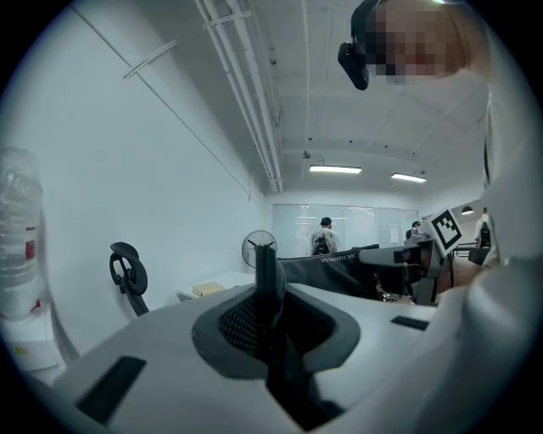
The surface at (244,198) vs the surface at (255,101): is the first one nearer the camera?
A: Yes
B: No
B
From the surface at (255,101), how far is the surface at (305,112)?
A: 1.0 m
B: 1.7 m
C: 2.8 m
B
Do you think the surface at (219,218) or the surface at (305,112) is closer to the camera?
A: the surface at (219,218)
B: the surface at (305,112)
A
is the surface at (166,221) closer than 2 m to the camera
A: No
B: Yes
B
